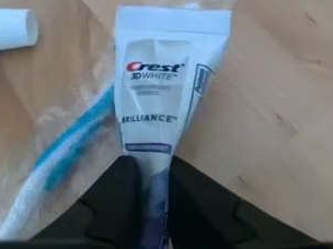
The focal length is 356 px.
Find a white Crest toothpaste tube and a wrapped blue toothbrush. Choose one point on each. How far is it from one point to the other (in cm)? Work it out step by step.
White Crest toothpaste tube: at (161, 94), depth ~ 10.7 cm
Wrapped blue toothbrush: at (58, 153), depth ~ 12.4 cm
Offset in the image plane ~ 3.9 cm
Depth offset = 12.4 - 10.7 = 1.7 cm
Straight-line distance = sqrt(offset in the image plane**2 + depth offset**2) = sqrt(3.9**2 + 1.7**2) = 4.3 cm
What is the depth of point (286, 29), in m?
0.131
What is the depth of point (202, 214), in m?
0.069
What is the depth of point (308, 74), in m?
0.123
